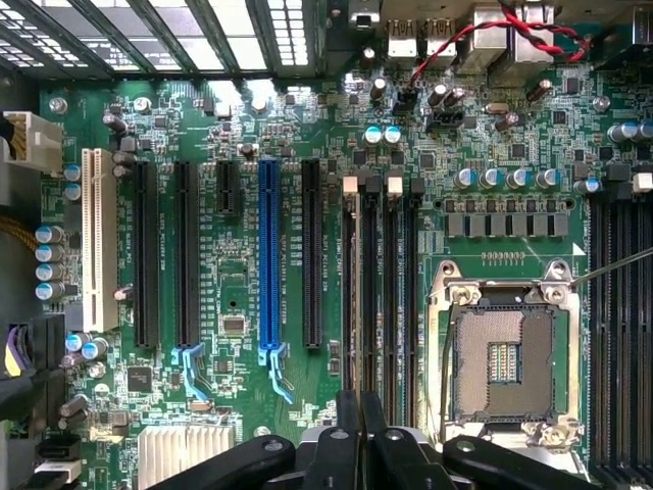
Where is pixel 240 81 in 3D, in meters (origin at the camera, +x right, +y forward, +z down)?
(-0.043, 0.200, -0.084)

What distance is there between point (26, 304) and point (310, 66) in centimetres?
17.9

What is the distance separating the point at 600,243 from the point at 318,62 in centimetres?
16.2

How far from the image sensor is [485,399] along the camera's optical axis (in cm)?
19.9

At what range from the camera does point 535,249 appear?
0.200 m

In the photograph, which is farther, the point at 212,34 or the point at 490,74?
the point at 490,74

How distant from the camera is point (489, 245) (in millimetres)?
200

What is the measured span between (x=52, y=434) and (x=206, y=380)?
81 millimetres

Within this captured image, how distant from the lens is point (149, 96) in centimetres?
19.9

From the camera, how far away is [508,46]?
17.3 centimetres

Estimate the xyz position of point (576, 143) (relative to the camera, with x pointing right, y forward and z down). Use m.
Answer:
(0.126, 0.200, -0.053)

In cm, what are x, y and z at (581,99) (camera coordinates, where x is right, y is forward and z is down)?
(12.8, 20.0, -7.5)

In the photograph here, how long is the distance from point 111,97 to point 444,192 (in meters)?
0.173

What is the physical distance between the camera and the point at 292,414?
0.201m

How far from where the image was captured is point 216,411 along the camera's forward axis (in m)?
0.200

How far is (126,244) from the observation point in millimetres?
199

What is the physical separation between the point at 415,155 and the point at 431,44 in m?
0.051

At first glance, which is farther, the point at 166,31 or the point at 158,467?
the point at 158,467

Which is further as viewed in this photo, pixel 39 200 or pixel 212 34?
pixel 39 200

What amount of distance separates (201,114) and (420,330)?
0.153 m

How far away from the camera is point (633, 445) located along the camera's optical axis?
199mm
